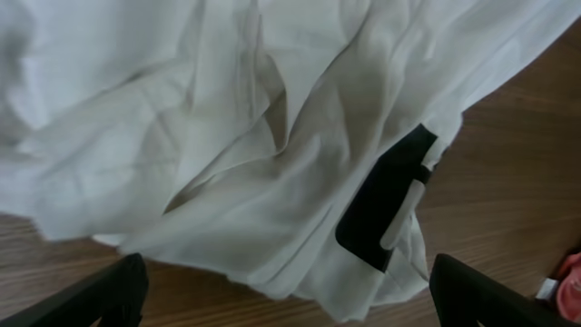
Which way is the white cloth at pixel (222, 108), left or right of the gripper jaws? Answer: left
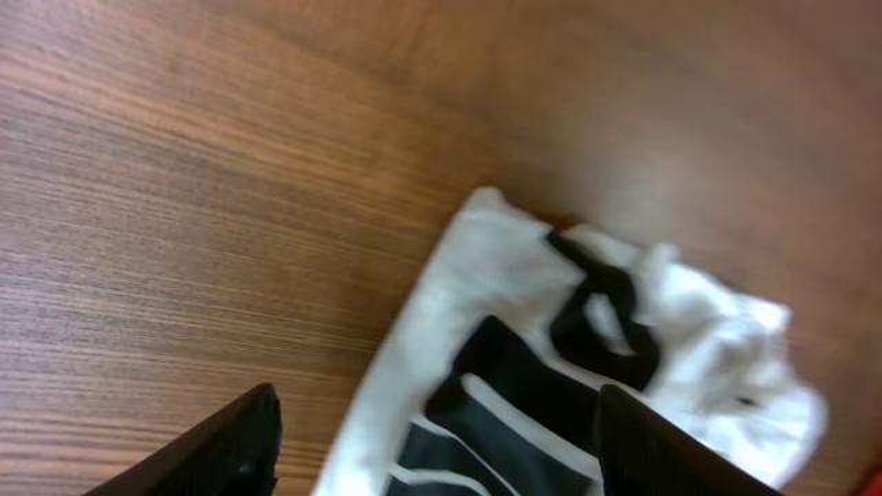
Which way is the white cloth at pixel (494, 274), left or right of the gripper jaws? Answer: right
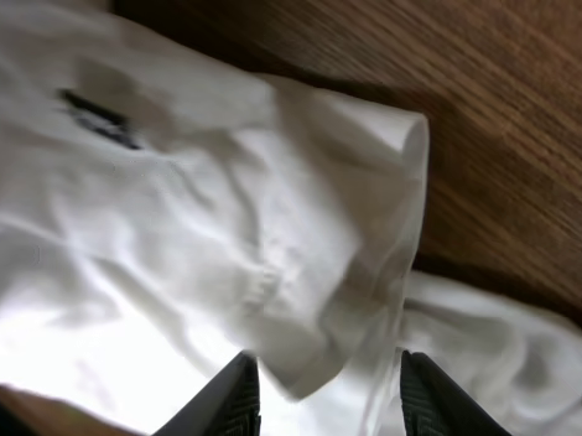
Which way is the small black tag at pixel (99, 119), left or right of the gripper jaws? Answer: left
